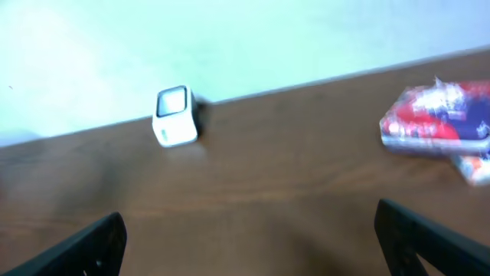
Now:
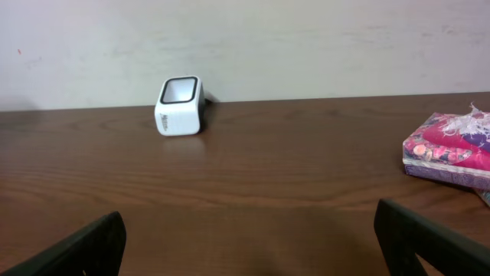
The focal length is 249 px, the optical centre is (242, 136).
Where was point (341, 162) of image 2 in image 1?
[329, 146]
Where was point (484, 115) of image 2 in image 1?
[446, 86]
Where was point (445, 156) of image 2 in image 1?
[415, 130]
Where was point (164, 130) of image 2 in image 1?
[165, 142]
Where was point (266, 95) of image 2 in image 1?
[254, 89]
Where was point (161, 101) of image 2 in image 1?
[157, 115]
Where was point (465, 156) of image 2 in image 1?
[430, 128]
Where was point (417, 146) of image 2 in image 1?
[392, 124]
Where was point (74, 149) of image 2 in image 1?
[86, 172]
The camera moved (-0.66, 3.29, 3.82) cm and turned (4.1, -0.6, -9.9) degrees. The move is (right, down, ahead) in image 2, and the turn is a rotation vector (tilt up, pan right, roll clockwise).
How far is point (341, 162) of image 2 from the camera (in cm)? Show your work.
Same point in image 1: (329, 146)
Lens distortion: small
Corrected for the turn = (329, 146) rotated by (-4.1, 0.6, 9.9) degrees = (328, 179)
Shift in y = 179 - 162 = 17 px
Pixels from centre = 179 - 136 = 43 px
Depth = (focal length · move down - pixels from centre · move ahead) / shift = (249 · 3.29 - 43 · 3.82) / 17 = (819.21 - 164.26) / 17 = 654.95 / 17 = 38.5 cm
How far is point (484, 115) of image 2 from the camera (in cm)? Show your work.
Same point in image 1: (446, 86)
Lens distortion: small
Corrected for the turn = (446, 86) rotated by (-4.1, 0.6, 9.9) degrees = (453, 140)
Shift in x = 453 - 484 = -31 px
Pixels from centre = 453 - 242 = 211 px
Depth = (focal length · move right - pixels from centre · move ahead) / shift = (249 · (-0.66) - 211 · 3.82) / (-31) = (-164.34 - 806.02) / (-31) = -970.36 / (-31) = 31.3 cm
